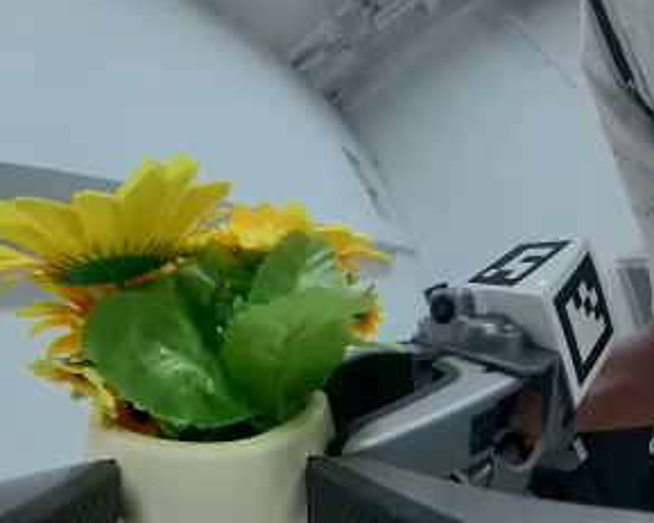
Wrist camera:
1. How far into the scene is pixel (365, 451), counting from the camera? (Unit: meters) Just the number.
0.110
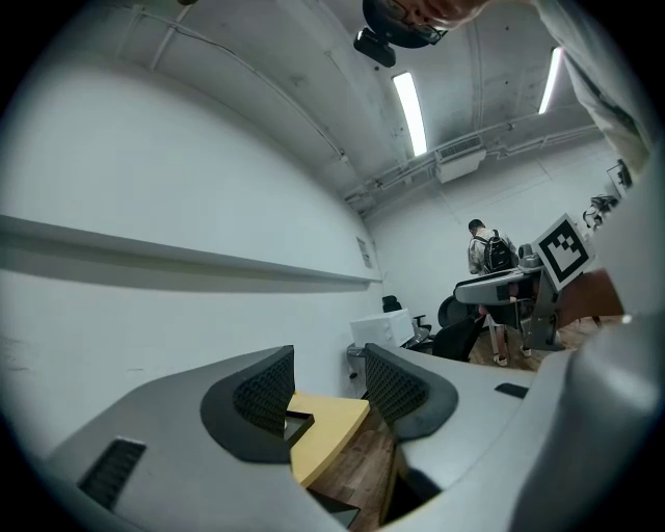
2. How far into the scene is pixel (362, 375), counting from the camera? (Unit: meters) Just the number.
1.608
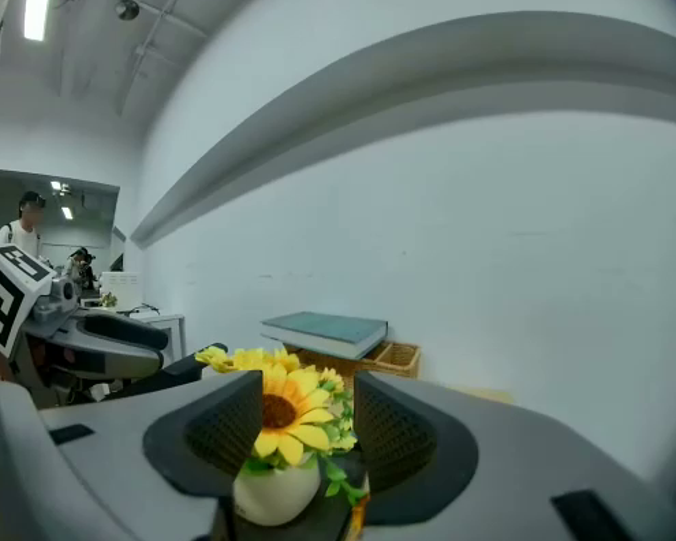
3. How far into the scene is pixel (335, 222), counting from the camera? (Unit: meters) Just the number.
0.551
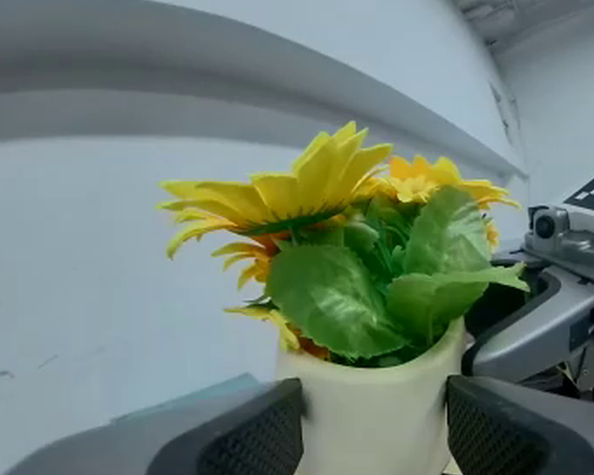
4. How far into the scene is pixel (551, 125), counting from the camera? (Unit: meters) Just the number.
1.657
